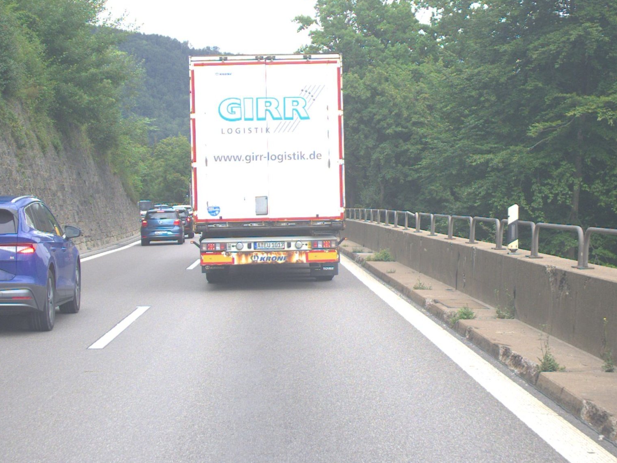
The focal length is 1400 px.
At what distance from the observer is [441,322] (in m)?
17.1

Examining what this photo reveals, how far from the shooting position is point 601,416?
31.1 ft

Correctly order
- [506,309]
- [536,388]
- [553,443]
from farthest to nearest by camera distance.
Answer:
1. [506,309]
2. [536,388]
3. [553,443]

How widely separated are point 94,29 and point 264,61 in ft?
98.0

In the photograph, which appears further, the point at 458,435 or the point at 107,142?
the point at 107,142

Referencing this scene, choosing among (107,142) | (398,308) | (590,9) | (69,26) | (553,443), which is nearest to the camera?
(553,443)

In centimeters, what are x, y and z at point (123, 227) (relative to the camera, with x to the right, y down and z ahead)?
(-807, -19, 6091)

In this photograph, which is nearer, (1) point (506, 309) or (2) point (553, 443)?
(2) point (553, 443)

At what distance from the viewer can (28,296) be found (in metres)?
14.7

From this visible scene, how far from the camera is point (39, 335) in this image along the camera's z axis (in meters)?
15.4

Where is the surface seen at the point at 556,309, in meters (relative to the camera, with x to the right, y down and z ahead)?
(2.57, 0.81, 14.54)

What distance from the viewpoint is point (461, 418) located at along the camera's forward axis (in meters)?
9.74

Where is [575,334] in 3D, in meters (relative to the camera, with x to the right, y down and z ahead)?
(2.56, 0.98, 13.48)

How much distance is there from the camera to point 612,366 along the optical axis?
38.8 feet

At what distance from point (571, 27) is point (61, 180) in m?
21.6

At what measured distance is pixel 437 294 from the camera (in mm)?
20093

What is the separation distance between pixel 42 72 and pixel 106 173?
14.4 m

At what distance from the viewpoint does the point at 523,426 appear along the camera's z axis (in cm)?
944

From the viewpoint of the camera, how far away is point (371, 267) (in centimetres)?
3061

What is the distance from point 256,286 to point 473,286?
5348 millimetres

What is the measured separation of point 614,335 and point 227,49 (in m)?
11.7

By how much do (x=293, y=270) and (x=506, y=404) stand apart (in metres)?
14.3

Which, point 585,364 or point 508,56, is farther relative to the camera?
point 508,56
